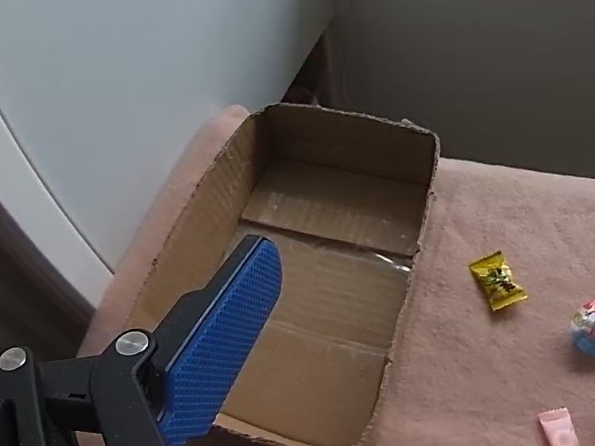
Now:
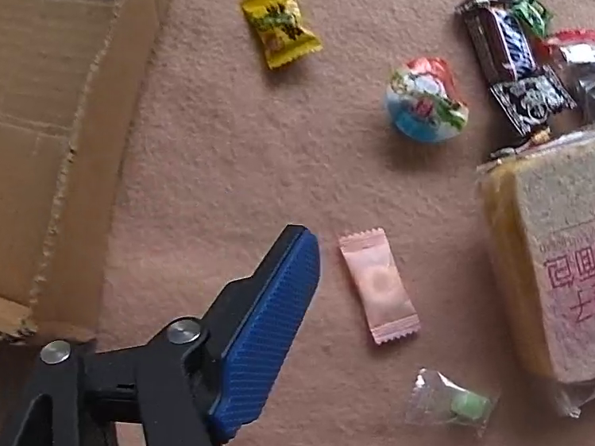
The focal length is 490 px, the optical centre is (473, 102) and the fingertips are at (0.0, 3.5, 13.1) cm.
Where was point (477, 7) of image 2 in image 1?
out of view
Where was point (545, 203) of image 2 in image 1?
out of view
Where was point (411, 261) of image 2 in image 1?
[584, 427]
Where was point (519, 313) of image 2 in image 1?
out of view
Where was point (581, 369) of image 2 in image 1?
out of view
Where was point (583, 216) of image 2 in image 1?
out of view
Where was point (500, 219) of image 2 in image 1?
out of view
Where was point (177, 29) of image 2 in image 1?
[426, 282]
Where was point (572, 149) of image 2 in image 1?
out of view
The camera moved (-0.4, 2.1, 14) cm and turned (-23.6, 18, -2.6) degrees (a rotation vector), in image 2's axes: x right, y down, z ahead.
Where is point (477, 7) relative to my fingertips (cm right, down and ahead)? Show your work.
Match in image 1: out of view, so can't triangulate
Estimated depth ≈ 26.7 cm
Right of the camera = (x − centre x) × depth ÷ focal length = (477 − 473) × 26.7 ÷ 490 = 0.2 cm
Down from the camera = (y − centre y) × depth ÷ focal length = (7 − 102) × 26.7 ÷ 490 = -5.2 cm
Offset = (right, down, depth) − fingertips = (0.2, -5.2, 26.7) − (0.0, 3.5, 13.1) = (0.2, -8.7, 13.6) cm
Between the fingers? no
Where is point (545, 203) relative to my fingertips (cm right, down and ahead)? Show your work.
Match in image 1: out of view, so can't triangulate
Estimated depth ≈ 19.4 cm
Right of the camera = (x − centre x) × depth ÷ focal length = (545 − 473) × 19.4 ÷ 490 = 2.9 cm
Down from the camera = (y − centre y) × depth ÷ focal length = (203 − 102) × 19.4 ÷ 490 = 4.0 cm
Offset = (right, down, depth) − fingertips = (2.9, 4.0, 19.4) − (0.0, 3.5, 13.1) = (2.9, 0.5, 6.3) cm
Between the fingers? no
